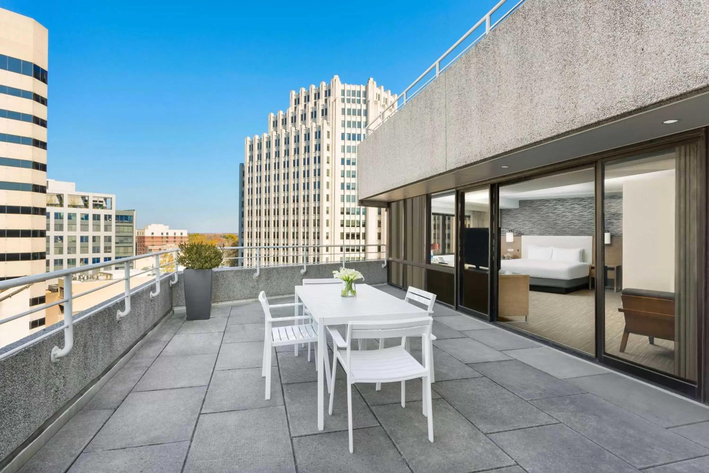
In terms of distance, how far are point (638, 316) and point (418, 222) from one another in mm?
5287

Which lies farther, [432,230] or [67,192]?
[67,192]

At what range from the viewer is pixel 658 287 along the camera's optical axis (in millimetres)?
3443

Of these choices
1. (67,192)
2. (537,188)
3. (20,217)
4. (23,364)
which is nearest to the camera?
(23,364)

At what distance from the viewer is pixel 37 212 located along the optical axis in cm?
4975

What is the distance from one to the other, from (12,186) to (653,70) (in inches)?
2640

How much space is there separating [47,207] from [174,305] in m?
87.5

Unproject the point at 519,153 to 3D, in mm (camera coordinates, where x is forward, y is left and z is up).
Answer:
(4016, -1895, 948)

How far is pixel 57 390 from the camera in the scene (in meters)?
2.49

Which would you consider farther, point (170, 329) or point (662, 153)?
point (170, 329)

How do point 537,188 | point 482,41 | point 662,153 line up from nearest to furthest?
point 662,153 < point 482,41 < point 537,188

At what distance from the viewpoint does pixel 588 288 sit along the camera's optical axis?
4254mm

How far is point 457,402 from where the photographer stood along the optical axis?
2.96 meters

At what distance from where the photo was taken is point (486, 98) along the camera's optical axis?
4238 millimetres

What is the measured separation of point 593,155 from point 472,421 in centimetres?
326

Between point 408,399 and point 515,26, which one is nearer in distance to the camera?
point 408,399

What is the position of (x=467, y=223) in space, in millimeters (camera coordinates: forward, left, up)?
(6559, -2112, 237)

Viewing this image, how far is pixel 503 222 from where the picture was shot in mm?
5680

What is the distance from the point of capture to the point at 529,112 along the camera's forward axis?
362 centimetres

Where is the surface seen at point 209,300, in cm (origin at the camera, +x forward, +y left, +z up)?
(606, 252, -111)

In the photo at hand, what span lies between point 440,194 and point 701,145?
4.65 m

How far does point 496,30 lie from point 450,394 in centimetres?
402

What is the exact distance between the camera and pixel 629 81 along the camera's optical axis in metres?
2.64
